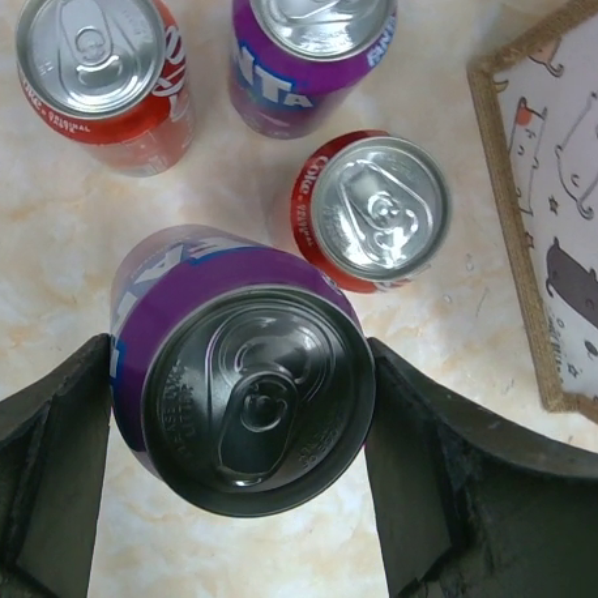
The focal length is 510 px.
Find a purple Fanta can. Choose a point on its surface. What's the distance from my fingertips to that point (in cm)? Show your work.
Where the fingertips would meet: at (241, 351), depth ≈ 14.9 cm
Purple Fanta can: at (314, 30), depth ≈ 18.7 cm
Forward = object depth - fingertip depth = 18.7 - 14.9 = 3.8 cm
Right of the fingertips ≈ 2.7 cm
Down from the fingertips ≈ -11.3 cm
Straight-line distance = √(forward² + right² + down²) = √(3.8² + 2.7² + (-11.3)²) = 12.2 cm
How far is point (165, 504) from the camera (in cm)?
31.5
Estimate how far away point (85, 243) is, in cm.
30.2
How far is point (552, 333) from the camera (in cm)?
30.4
